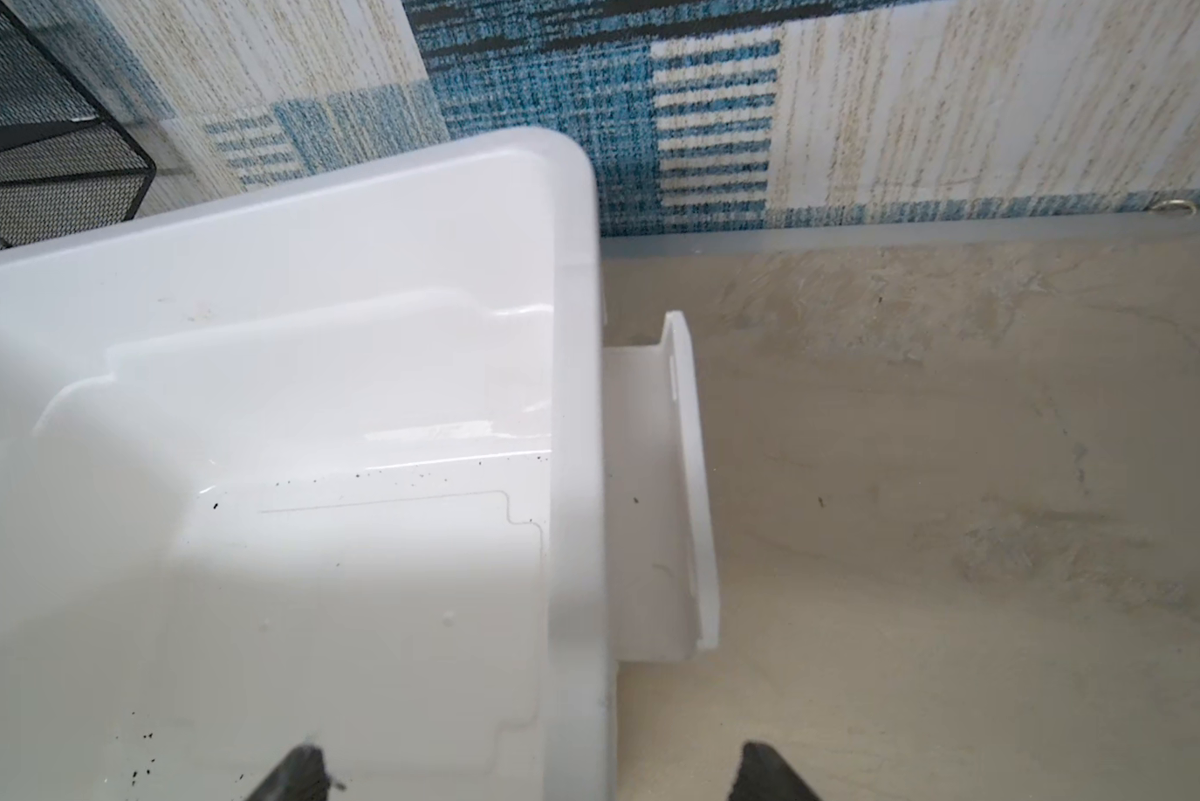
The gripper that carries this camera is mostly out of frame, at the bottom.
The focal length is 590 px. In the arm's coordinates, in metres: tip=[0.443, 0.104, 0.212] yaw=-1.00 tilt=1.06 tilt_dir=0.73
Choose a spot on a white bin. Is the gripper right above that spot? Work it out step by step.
White bin: pixel (176, 510)
Spot straight below the gripper: (554, 797)
Error right in the image ≈ -0.264 m
Error up in the image ≈ 0.159 m
Image right, in the arm's axes = (cos(yaw), sin(yaw)) = (cos(-1.00), sin(-1.00)) = (0.540, -0.841)
Image up, in the arm's axes = (-sin(yaw), cos(yaw)) = (0.841, 0.540)
Move = error right × image right + error up × image up = -0.264 × (0.540, -0.841) + 0.159 × (0.841, 0.540) = (-0.009, 0.308) m
Goal = tip + move = (0.443, 0.104) + (-0.009, 0.308) = (0.434, 0.412) m
Distance to move = √((-0.009)² + 0.308²) = 0.308 m
Lined up (within 0.02 m)? 0.308 ≥ 0.02, so no
